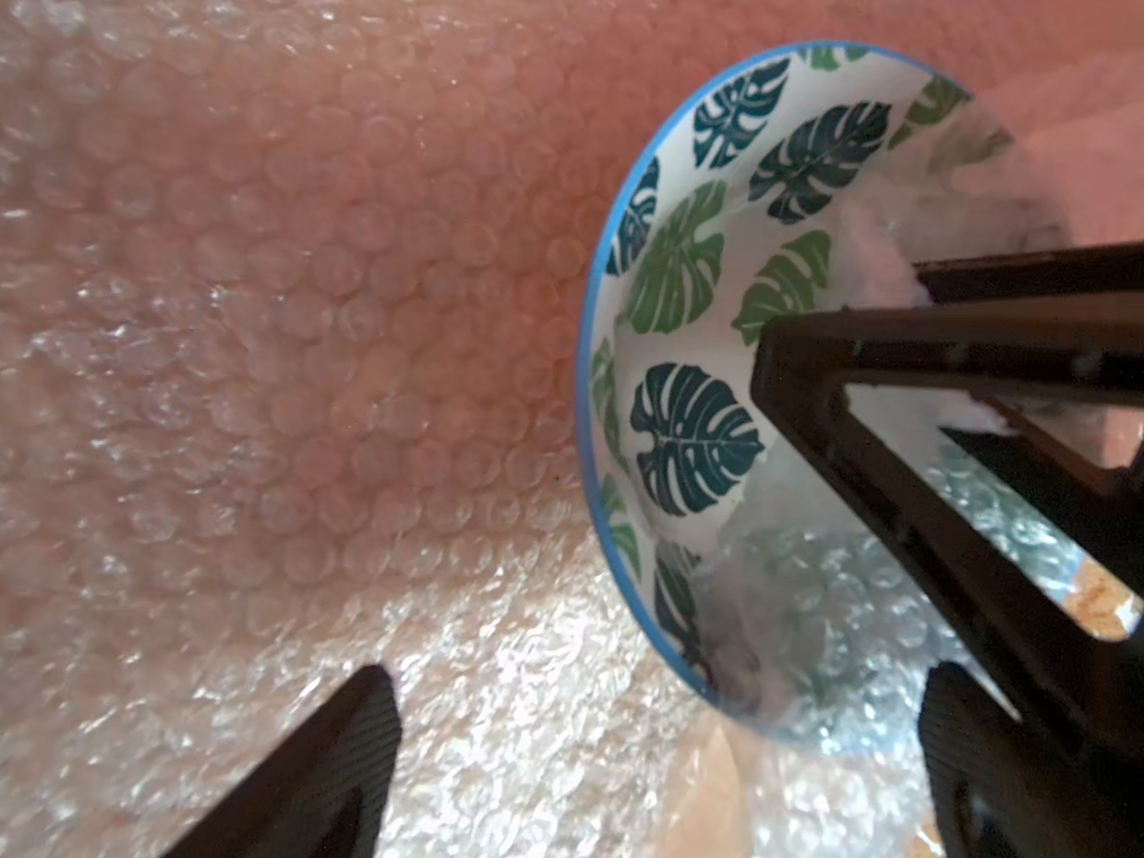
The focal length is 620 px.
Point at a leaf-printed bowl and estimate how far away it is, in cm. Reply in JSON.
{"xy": [714, 248], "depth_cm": 15.2}
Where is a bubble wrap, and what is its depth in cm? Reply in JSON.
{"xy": [215, 94], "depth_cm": 12.5}
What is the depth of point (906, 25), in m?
0.196
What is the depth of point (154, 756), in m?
0.117
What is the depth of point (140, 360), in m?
0.119
